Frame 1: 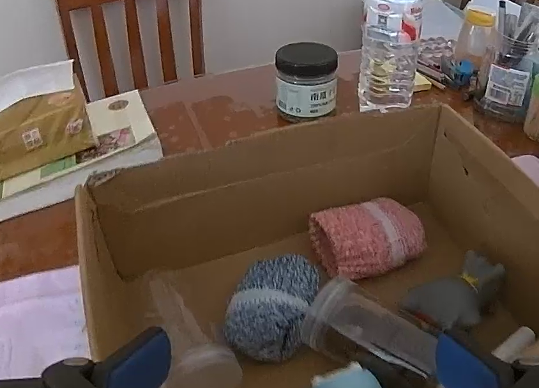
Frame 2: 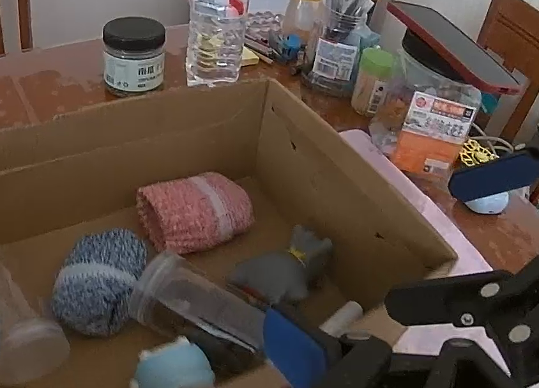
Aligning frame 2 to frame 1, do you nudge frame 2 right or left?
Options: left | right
right
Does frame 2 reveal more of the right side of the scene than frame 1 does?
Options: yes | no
yes
